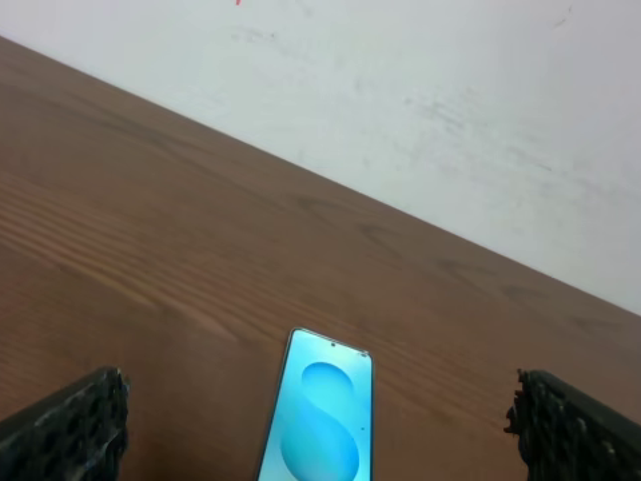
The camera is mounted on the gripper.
[INFO] estimated depth of the phone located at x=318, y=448: 265 mm.
